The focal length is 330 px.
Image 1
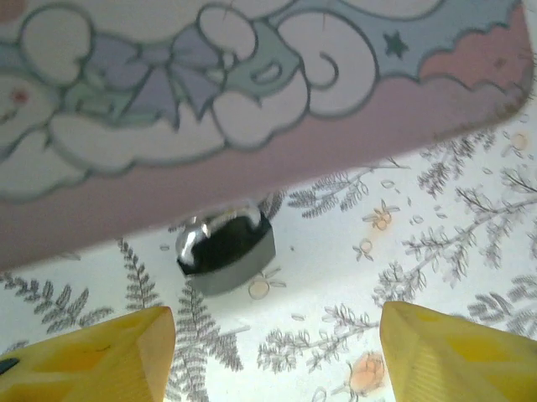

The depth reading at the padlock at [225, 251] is ten centimetres.
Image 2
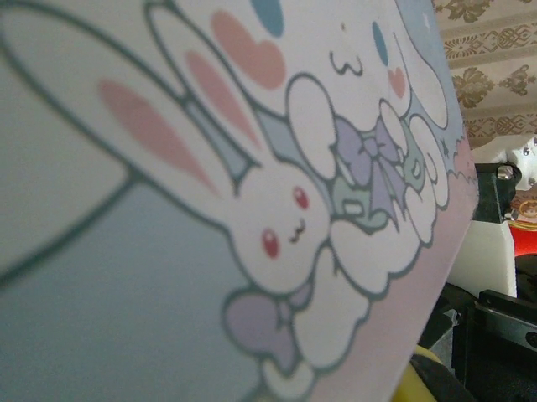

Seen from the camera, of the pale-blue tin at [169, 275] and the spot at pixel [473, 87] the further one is the spot at pixel [473, 87].
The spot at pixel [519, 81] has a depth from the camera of fifty-four centimetres.
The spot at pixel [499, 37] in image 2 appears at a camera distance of fifty-four centimetres.
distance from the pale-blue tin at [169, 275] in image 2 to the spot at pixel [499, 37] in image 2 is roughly sixty-nine centimetres
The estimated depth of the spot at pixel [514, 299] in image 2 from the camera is thirteen centimetres.
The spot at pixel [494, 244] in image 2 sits thirteen centimetres from the camera.
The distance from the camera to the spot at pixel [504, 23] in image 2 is fifty-three centimetres.
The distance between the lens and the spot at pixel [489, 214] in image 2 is thirteen centimetres.
